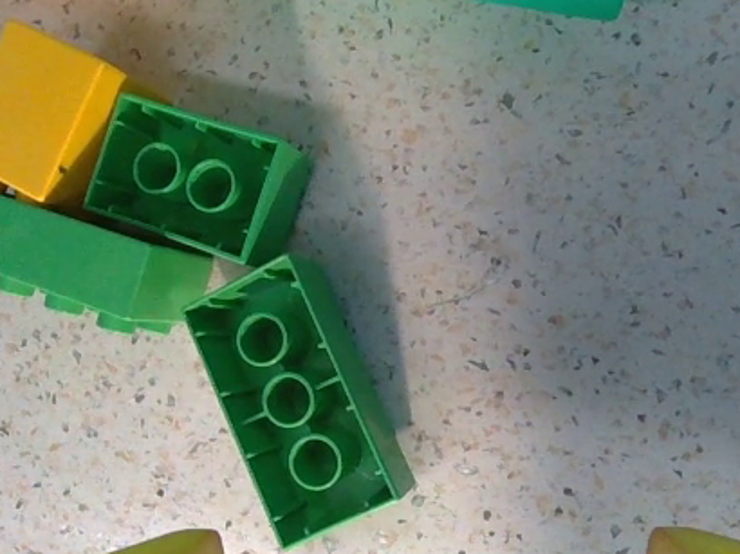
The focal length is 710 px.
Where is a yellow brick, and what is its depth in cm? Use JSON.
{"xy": [33, 112], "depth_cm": 17.5}
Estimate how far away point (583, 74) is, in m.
0.180
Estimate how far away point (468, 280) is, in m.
0.183
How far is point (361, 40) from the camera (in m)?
0.192
